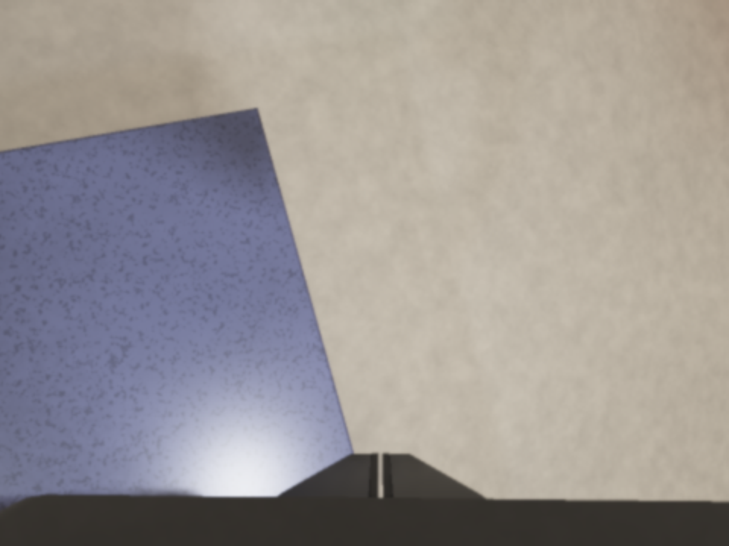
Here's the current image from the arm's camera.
**Question:** how far is it pixel (104, 150) to pixel (119, 235)
Use cm.
**Answer:** 4.7 cm

**Question:** how far is it pixel (104, 349) to pixel (573, 290)
Use cm.
**Answer:** 144.3 cm

**Question:** how far is it pixel (650, 137) to pixel (53, 119)
Use cm.
**Answer:** 168.0 cm

**Question:** From this vantage point, how far off is pixel (53, 119)? Use cm.
**Answer:** 103.4 cm

**Question:** How far away from the viewer does pixel (650, 137) sit? Use cm.
**Answer:** 158.9 cm

**Question:** Is the gap between the camera and pixel (573, 290) smaller than 300 cm? True or false?
**Answer:** true

